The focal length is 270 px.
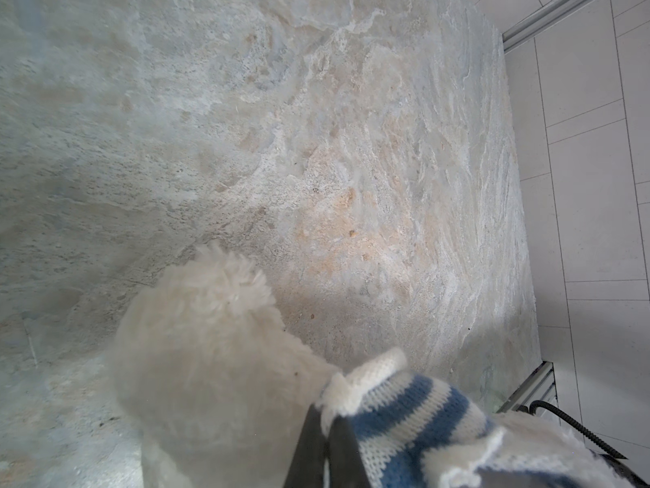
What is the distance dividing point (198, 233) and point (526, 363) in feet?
2.14

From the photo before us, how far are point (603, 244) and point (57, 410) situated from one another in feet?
2.78

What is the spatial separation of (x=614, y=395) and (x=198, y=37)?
0.90m

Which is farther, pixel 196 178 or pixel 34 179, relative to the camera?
pixel 196 178

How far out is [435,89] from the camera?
424 millimetres

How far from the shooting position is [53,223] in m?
0.14

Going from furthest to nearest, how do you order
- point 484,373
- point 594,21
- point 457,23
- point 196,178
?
point 594,21 → point 457,23 → point 484,373 → point 196,178

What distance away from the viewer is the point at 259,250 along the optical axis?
0.21 m

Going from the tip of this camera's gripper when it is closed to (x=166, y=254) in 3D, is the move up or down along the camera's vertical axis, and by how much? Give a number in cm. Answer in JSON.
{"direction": "up", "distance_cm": 4.9}

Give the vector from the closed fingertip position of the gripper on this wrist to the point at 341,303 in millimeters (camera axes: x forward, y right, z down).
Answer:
(167, 16, -2)

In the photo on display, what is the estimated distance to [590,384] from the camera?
0.59 metres

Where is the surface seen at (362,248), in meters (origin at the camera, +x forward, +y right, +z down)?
(0.284, 0.038, 0.006)

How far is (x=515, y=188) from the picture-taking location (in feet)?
1.97

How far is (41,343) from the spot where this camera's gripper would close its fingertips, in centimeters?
14.9

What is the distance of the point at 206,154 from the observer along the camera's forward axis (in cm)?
19.9

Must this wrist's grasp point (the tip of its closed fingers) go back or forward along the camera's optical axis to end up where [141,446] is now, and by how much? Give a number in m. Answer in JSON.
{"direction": "forward", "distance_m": 0.061}

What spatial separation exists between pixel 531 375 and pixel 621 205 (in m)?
0.37

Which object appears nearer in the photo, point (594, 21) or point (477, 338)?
point (477, 338)

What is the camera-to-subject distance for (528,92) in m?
0.67

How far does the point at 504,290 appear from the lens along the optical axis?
19.97 inches

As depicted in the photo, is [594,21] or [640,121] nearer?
[640,121]

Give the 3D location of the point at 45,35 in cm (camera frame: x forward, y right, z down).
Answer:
(15.4, -15.2, -10.6)

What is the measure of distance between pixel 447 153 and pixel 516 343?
14.72 inches

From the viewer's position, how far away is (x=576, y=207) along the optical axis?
60.4 cm

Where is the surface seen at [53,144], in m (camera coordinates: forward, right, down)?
(0.149, -0.146, -0.050)

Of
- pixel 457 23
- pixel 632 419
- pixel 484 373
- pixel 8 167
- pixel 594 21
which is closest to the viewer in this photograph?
pixel 8 167

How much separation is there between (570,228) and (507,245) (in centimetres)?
20.8
